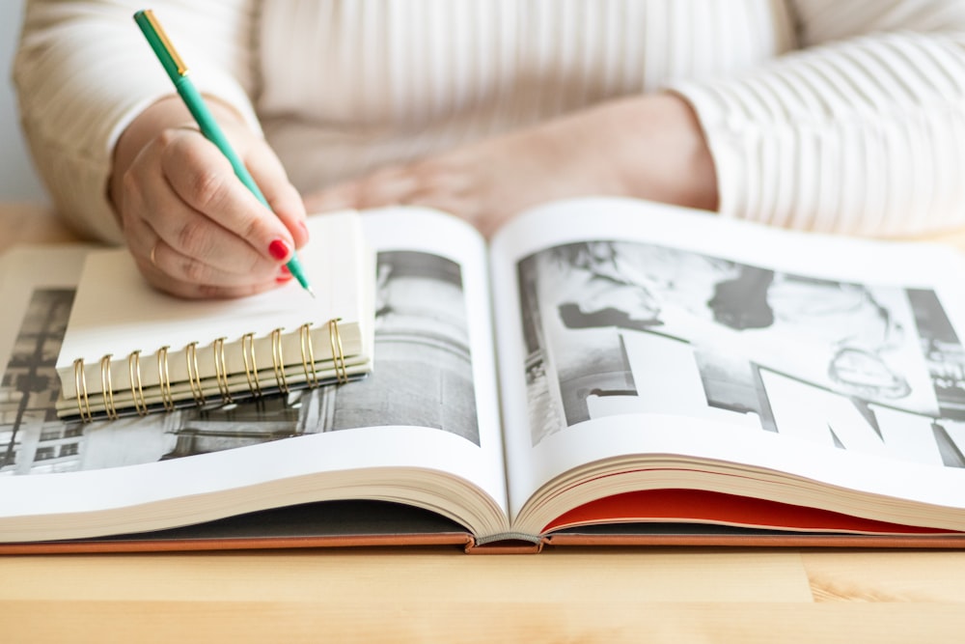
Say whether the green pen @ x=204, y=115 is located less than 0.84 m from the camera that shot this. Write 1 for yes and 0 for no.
1
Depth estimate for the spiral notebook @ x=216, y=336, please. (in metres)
0.448
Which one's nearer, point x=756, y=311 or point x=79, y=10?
point x=756, y=311
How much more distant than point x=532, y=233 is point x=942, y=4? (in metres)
0.080
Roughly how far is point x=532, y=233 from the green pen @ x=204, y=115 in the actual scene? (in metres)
0.139
